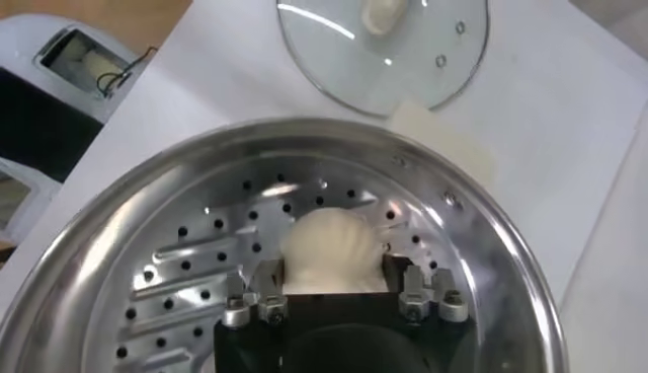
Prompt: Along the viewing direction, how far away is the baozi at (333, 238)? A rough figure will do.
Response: 23 cm.

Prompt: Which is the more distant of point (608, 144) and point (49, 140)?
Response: Point (49, 140).

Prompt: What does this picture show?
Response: A black gripper with metal fittings is at a pale, rounded, bun-like item in a shiny metal steamer with holes, with a glass lid lying nearby on a white surface.

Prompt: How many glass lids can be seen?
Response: There is one glass lid.

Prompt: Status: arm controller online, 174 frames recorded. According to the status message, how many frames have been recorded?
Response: The status message says 174 frames have been recorded.

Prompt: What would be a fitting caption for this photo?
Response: A robot gripper reaches for a pale bun in a metal steamer.

